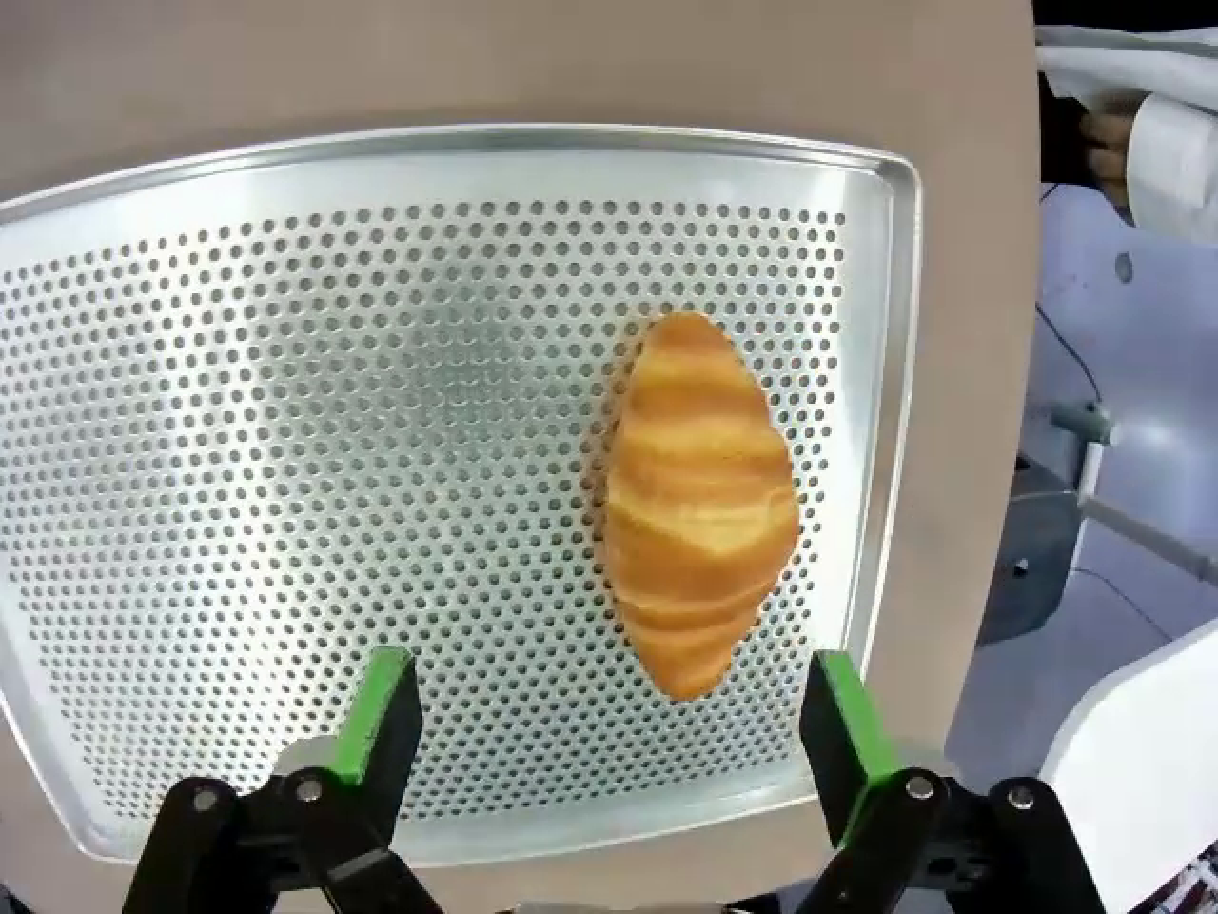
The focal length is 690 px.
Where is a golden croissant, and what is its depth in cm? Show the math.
Location: (699, 490)
Edges: (606, 505), (796, 505)
Apparent size = 796 - 606 = 190 px
Physical size ≈ 6.4 cm
Distance from the camera = focal length * physical size / apparent size = 690 * 6.4 / 190 = 23.2 cm
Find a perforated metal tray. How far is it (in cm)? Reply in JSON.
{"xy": [314, 372], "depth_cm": 21.8}
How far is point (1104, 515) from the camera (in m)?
1.397
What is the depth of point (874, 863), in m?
0.075
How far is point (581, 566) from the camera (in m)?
0.264
